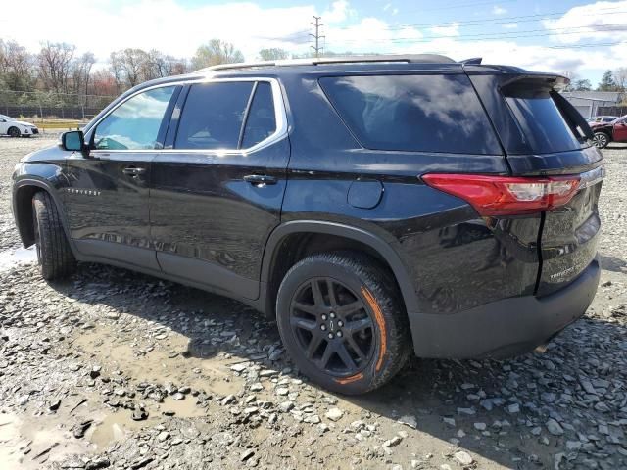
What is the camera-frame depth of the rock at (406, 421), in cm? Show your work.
Edges: (398, 419), (417, 427)
Physical size parallel to the image plane ≈ 10.6 cm
Size in pixels = √((417 − 398)² + (427 − 419)²) = 21 px
Focal length ≈ 490 px
Distance from the camera = focal length × physical size ÷ size in pixels = 490 × 10.6 ÷ 21 = 247.3 cm
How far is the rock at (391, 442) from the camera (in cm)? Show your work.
Edges: (383, 446), (402, 437)
Physical size parallel to the image plane ≈ 10.3 cm
Size in pixels = √((402 − 383)² + (446 − 437)²) = 21 px
Distance from the camera = focal length × physical size ÷ size in pixels = 490 × 10.3 ÷ 21 = 240.3 cm
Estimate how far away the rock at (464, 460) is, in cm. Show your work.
Edges: (456, 451), (471, 466)
Physical size parallel to the image plane ≈ 10.0 cm
Size in pixels = √((471 − 456)² + (466 − 451)²) = 21 px
Distance from the camera = focal length × physical size ÷ size in pixels = 490 × 10.0 ÷ 21 = 233.3 cm
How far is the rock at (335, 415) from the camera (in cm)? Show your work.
Edges: (327, 410), (341, 418)
Physical size parallel to the image plane ≈ 8.7 cm
Size in pixels = √((341 − 327)² + (418 − 410)²) = 16 px
Distance from the camera = focal length × physical size ÷ size in pixels = 490 × 8.7 ÷ 16 = 266.4 cm
